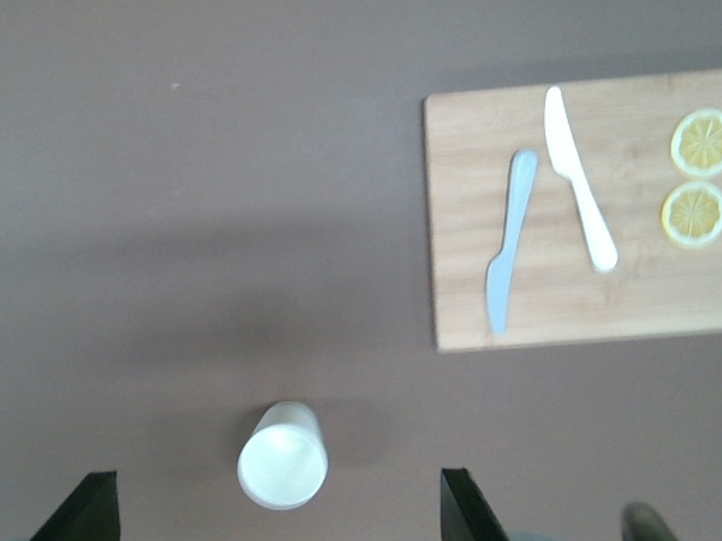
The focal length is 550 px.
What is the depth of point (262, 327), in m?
0.54
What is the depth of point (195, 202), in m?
0.52
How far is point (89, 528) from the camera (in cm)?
13.0
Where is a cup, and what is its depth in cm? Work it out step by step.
Location: (281, 466)
Endpoints: (252, 436), (323, 480)
Span in the image = √((323 − 252)² + (480 − 436)²) = 84 px
Physical span ≈ 7.4 cm
Depth = focal length × physical span ÷ span in the image = 550 × 7.4 ÷ 84 = 48.5 cm
